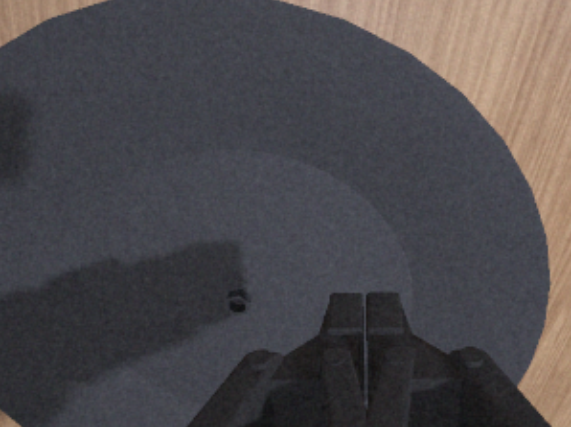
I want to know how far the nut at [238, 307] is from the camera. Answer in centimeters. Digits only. 20.9
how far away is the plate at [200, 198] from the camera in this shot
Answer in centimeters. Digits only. 18.9
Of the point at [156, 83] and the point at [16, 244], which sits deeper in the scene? point at [16, 244]
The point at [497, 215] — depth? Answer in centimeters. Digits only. 16.3
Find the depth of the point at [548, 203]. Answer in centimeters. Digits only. 17.6
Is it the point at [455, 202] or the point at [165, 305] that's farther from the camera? point at [165, 305]
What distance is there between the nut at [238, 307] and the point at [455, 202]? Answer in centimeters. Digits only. 10.1
